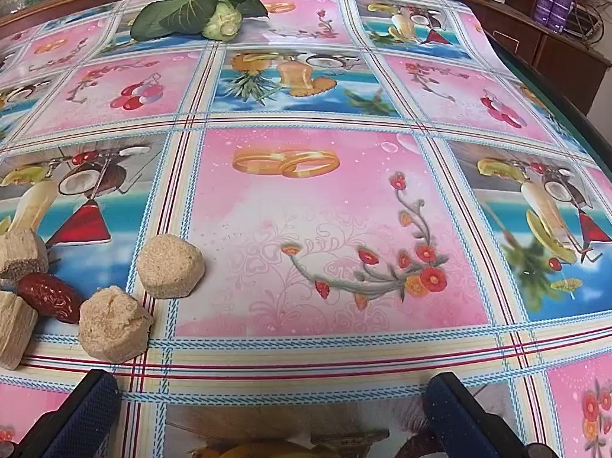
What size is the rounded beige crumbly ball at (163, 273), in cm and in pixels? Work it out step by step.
Real size: about 2.3 cm
Edges: (149, 294), (186, 242)
Apparent size = sqrt((186 - 149)^2 + (294 - 242)^2) = 64 px
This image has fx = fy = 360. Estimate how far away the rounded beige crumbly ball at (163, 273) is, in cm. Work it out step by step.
Depth = focal length * real size / apparent size = 360 * 2.3 / 64 = 12.9 cm
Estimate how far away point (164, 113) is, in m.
0.209
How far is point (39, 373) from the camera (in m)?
0.111
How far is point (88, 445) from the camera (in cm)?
8.3
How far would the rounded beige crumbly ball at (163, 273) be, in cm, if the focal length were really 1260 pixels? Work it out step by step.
Depth = focal length * real size / apparent size = 1260 * 2.3 / 64 = 45.3 cm
